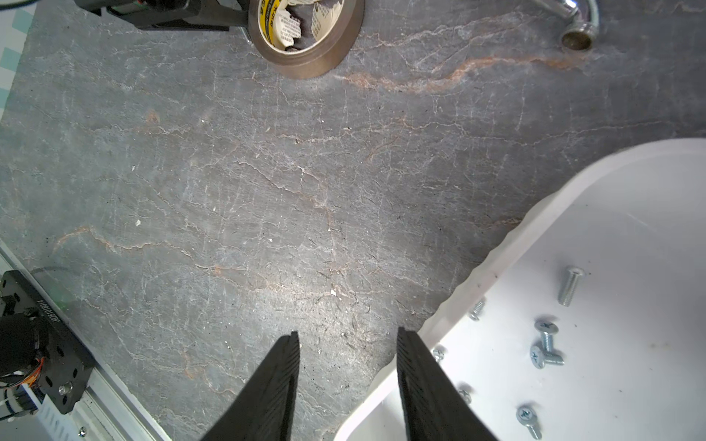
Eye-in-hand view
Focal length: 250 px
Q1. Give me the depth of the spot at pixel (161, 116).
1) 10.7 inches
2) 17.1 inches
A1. 1) 10.7 inches

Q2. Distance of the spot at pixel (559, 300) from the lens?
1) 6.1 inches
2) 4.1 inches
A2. 1) 6.1 inches

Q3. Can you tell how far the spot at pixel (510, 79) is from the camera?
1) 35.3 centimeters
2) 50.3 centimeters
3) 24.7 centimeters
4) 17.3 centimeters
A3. 4) 17.3 centimeters

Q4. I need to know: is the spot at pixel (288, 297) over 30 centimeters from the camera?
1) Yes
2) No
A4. 2) No

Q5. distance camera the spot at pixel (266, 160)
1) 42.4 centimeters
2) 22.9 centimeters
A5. 2) 22.9 centimeters

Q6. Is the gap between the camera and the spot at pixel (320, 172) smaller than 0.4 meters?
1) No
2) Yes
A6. 2) Yes

